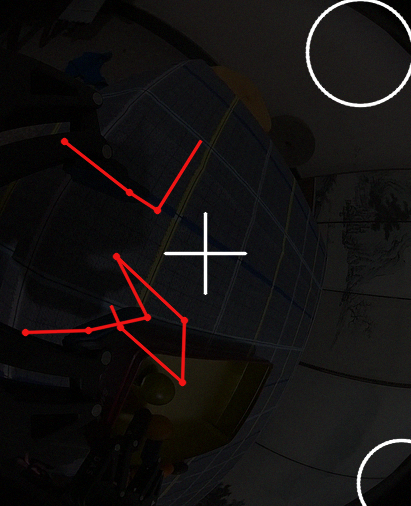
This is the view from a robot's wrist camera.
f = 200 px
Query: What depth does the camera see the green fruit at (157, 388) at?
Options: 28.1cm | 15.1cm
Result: 15.1cm
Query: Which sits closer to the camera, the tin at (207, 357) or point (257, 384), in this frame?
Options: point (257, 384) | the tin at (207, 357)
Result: the tin at (207, 357)
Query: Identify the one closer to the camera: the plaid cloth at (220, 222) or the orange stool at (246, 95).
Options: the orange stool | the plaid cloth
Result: the plaid cloth
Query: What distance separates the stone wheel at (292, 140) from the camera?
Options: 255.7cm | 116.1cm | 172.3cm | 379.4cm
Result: 116.1cm
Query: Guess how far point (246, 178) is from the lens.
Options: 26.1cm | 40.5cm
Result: 26.1cm
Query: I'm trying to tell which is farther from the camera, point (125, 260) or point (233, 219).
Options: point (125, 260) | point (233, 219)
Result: point (233, 219)
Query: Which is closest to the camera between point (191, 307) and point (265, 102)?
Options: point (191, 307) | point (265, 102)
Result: point (191, 307)
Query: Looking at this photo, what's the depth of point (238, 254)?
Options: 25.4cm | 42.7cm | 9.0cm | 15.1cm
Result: 25.4cm
